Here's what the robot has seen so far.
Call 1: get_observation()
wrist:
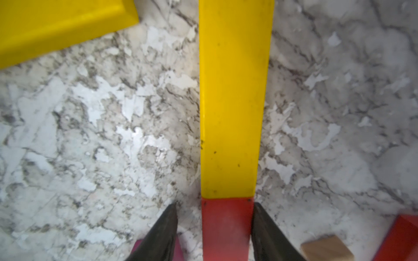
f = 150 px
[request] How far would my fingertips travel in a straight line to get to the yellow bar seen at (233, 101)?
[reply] Approximately 7.0 centimetres.
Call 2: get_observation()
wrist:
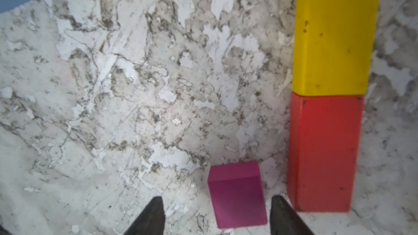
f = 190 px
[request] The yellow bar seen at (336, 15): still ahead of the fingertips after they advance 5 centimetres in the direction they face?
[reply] No.
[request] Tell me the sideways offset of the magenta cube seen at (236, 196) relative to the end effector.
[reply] Right by 1.3 centimetres.
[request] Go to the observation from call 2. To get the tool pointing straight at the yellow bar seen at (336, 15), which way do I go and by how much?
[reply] Right by 5.2 centimetres and up by 8.4 centimetres.
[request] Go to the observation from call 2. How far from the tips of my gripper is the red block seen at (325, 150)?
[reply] Approximately 6.3 centimetres.
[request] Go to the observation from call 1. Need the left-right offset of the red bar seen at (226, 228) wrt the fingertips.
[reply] Right by 0.9 centimetres.
